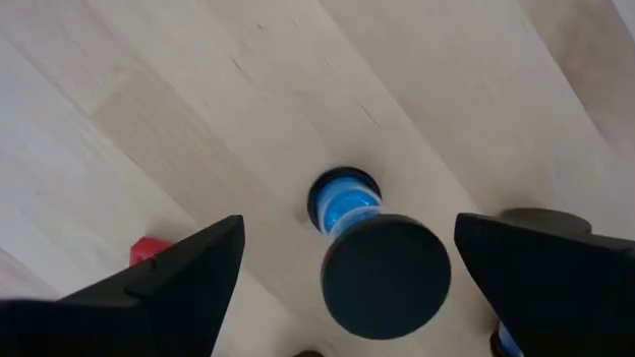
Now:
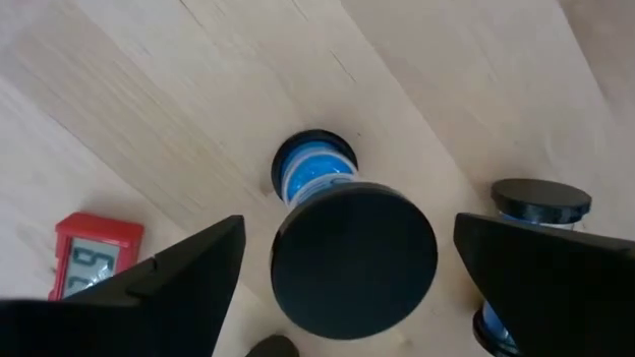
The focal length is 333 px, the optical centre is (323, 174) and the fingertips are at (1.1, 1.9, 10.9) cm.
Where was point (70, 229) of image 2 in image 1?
[141, 251]
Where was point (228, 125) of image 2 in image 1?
[271, 164]
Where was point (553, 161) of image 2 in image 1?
[555, 189]
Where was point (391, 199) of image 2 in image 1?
[412, 227]
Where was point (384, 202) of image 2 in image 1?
[405, 230]
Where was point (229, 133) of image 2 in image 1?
[272, 171]
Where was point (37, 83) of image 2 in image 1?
[122, 132]
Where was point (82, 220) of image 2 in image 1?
[151, 243]
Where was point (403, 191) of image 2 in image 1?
[423, 221]
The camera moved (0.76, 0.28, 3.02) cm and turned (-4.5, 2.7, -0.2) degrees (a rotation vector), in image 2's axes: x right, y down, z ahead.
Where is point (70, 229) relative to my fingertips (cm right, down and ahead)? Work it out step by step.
In image 1: (141, 251)
Lens distortion: small
Without the rotation = (141, 251) rotated by (4.5, -2.7, 0.2) degrees = (123, 225)
Parallax in x = 123 − 70 = 53 px
Pixels from centre = 123 − 323 = -200 px
Depth = (focal length × move right − pixels from centre × move ahead) ÷ parallax = (333 × 0.76 − (-200) × 3.02) ÷ 53 = (253.08 − (-604)) ÷ 53 = 857.08 ÷ 53 = 16.2 cm
Right of the camera ≈ -12.5 cm
Down from the camera ≈ 2.7 cm
From the fingertips = (right, down, depth) − fingertips = (-12.5, 2.7, 16.2) − (1.1, 1.9, 10.9) = (-13.6, 0.8, 5.3) cm
Between the fingers? no
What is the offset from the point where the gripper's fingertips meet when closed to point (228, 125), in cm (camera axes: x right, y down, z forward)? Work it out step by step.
In image 1: (271, 164)
Lens distortion: small
Without the rotation = (271, 164) rotated by (4.5, -2.7, 0.2) degrees = (255, 137)
Parallax in x = 255 − 228 = 27 px
Pixels from centre = 255 − 323 = -68 px
Depth = (focal length × move right − pixels from centre × move ahead) ÷ parallax = (333 × 0.76 − (-68) × 3.02) ÷ 27 = (253.08 − (-205.36)) ÷ 27 = 458.44 ÷ 27 = 17.0 cm
Right of the camera = (x − centre x) × depth ÷ focal length = (228 − 323) × 17.0 ÷ 333 = -4.8 cm
Down from the camera = (y − centre y) × depth ÷ focal length = (125 − 174) × 17.0 ÷ 333 = -2.5 cm
From the fingertips = (right, down, depth) − fingertips = (-4.8, -2.5, 17.0) − (1.1, 1.9, 10.9) = (-5.9, -4.4, 6.1) cm
Between the fingers? no
